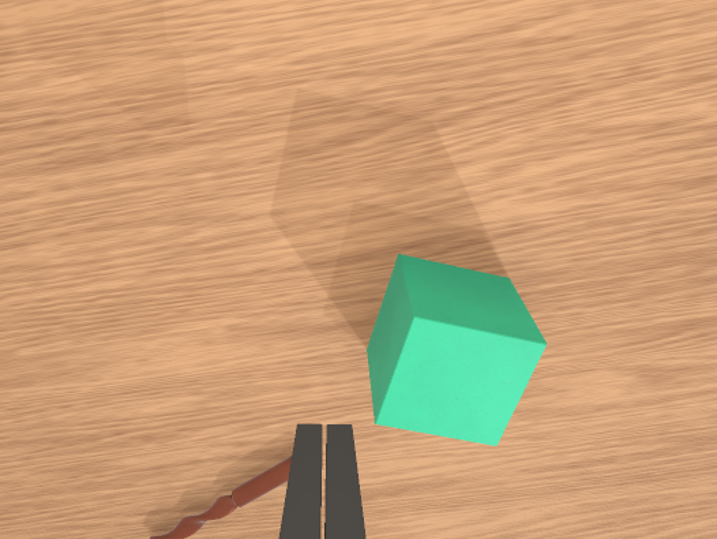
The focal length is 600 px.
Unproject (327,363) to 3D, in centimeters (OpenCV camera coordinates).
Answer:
(-1.5, 4.5, 28.5)

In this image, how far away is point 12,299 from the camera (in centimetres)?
26.1

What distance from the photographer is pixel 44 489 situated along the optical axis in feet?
1.033

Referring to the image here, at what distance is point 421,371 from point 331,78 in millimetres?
115

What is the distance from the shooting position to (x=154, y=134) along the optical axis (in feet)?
0.757

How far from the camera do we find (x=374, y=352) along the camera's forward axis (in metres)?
0.265

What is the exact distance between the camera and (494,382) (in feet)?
0.754

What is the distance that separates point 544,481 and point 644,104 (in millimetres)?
201

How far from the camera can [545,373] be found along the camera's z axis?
0.294 metres

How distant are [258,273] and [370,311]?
0.054 m

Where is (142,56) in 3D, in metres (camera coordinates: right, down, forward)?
(-0.080, -0.078, 0.217)

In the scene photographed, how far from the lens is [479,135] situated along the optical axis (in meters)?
0.238

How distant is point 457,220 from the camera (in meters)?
0.254
